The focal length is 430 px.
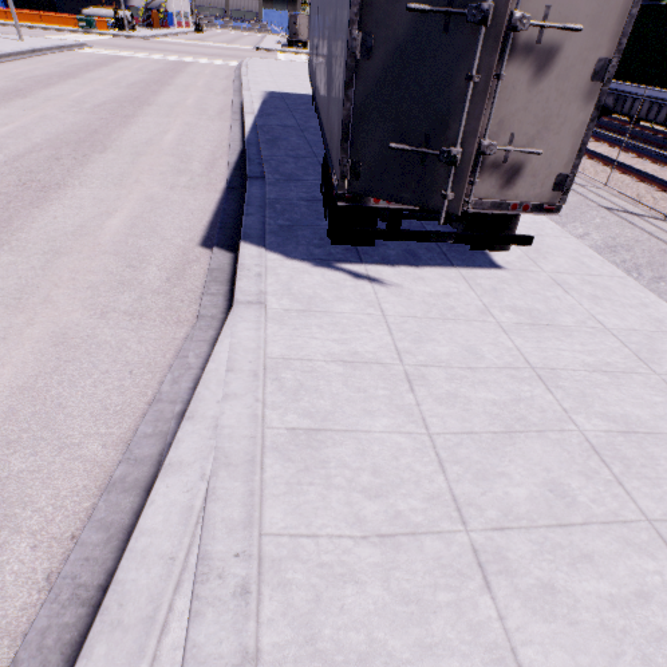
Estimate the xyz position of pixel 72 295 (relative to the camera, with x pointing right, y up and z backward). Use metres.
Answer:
(-2.94, 0.43, -5.00)

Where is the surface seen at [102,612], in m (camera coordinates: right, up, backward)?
(-1.13, -1.37, -2.16)

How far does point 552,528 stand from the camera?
2.65 meters

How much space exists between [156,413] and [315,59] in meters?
10.7

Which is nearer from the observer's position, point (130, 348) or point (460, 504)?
point (460, 504)

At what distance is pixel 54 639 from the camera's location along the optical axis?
225 cm

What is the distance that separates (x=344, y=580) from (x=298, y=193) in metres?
6.61

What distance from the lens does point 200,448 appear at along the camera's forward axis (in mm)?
2996

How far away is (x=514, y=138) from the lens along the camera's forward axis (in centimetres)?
453

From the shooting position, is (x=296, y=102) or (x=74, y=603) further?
(x=296, y=102)

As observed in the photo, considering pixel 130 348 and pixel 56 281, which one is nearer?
pixel 130 348

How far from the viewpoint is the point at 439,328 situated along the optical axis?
4426 millimetres

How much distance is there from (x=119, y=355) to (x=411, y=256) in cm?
375

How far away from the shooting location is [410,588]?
2.32m

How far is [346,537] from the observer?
8.33 feet

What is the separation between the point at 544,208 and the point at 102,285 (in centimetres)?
533

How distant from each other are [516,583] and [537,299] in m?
3.58

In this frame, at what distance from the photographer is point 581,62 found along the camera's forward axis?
413 centimetres

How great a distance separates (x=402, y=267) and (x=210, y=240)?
2904 millimetres

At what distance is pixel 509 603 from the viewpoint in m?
2.28

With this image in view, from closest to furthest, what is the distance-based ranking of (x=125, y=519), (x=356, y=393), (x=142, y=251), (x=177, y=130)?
(x=125, y=519)
(x=356, y=393)
(x=142, y=251)
(x=177, y=130)

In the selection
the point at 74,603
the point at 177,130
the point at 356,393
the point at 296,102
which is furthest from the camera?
the point at 296,102

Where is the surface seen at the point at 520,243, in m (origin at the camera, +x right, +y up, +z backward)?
(2.40, 1.15, -5.37)
